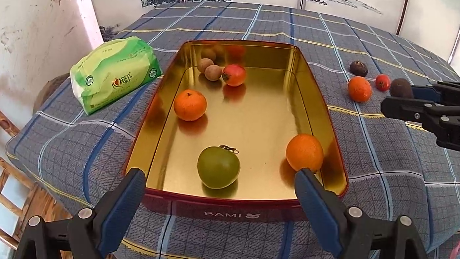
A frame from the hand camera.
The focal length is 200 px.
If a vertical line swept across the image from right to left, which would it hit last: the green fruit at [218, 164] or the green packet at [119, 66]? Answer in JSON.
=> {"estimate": "the green packet"}
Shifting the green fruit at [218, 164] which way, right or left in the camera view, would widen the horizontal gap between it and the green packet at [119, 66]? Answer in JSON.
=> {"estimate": "right"}
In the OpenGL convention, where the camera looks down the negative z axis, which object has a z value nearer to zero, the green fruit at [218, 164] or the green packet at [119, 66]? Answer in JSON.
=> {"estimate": "the green fruit"}
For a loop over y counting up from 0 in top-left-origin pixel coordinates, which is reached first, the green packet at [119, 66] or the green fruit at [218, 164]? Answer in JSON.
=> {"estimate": "the green packet"}
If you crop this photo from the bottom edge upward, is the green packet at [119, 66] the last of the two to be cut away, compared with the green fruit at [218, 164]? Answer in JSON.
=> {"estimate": "yes"}
